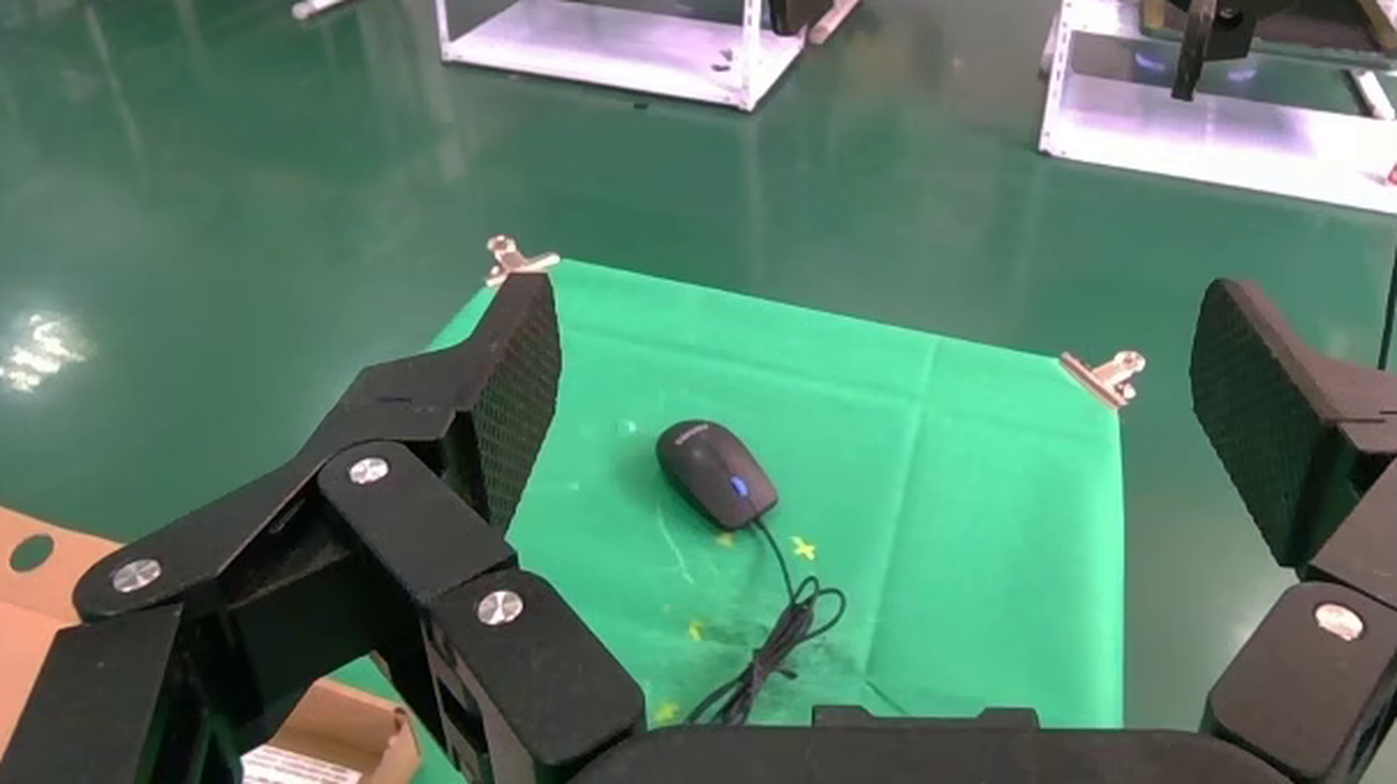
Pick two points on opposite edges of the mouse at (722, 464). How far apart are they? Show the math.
True size ≈ 5.8 cm
Edge pixels: (687, 500), (743, 444)
Apparent size = √((743 - 687)² + (500 - 444)²) = 79 px
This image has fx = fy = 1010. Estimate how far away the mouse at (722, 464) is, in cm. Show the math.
Depth = focal length · true size / apparent size = 1010 · 5.8 / 79 = 74.2 cm
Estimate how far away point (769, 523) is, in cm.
75.7
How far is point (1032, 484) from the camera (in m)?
0.80
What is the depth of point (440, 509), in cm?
9.9
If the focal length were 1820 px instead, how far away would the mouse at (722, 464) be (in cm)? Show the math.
Depth = focal length · true size / apparent size = 1820 · 5.8 / 79 = 133.6 cm
